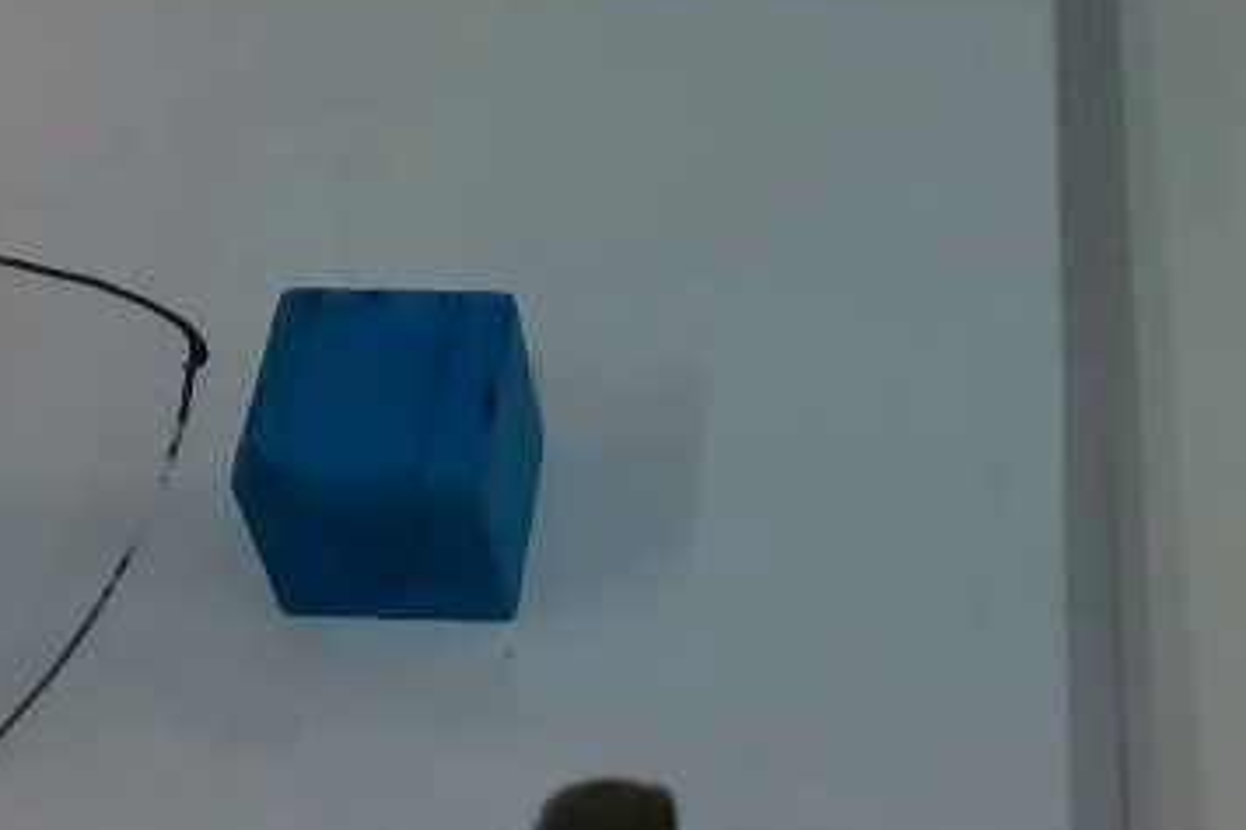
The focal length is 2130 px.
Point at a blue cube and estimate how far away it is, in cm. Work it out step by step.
Pixel: (393, 436)
Endpoints: (381, 614), (392, 292)
Size in pixels = √((392 − 381)² + (614 − 292)²) = 322 px
Actual size ≈ 6.7 cm
Depth = focal length × actual size / size in pixels = 2130 × 6.7 / 322 = 44.3 cm
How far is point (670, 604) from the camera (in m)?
0.45
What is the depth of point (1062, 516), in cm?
45.8
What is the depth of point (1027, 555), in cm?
45.1
